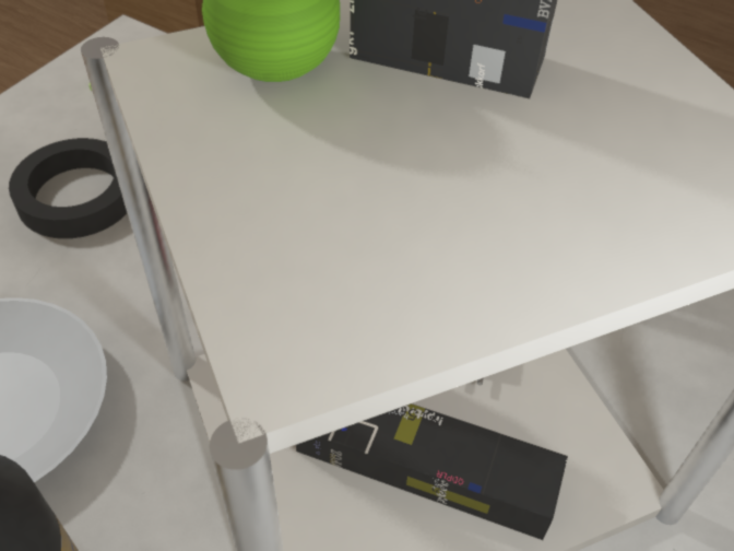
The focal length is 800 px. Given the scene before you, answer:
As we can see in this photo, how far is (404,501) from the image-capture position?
1.788 ft

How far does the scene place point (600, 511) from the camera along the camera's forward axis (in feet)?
1.784

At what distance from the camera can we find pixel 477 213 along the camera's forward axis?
0.333 meters

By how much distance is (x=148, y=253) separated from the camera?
506 millimetres

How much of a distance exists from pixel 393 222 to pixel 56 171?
0.534 meters

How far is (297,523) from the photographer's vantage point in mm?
533

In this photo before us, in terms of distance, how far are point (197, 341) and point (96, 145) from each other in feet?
0.785

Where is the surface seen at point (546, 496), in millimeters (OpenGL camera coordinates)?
(115, -141, -512)

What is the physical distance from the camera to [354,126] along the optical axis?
368 millimetres

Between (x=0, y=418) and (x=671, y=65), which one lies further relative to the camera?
(x=0, y=418)

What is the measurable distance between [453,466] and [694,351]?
250mm

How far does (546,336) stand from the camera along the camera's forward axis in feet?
0.964

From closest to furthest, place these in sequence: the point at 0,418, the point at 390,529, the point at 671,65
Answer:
the point at 671,65, the point at 390,529, the point at 0,418

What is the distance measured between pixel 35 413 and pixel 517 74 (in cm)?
43.0

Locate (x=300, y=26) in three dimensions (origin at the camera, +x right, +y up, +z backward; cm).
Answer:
(-2.9, 10.8, -35.0)

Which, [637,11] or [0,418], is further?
[0,418]

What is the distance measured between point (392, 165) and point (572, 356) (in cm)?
34.8

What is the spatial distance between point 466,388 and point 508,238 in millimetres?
298

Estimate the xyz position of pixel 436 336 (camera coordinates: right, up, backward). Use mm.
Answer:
(25, -22, -292)

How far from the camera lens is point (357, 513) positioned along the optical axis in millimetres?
539

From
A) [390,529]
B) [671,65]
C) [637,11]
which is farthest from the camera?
[390,529]

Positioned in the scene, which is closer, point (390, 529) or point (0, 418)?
point (390, 529)

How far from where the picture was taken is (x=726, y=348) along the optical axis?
651mm
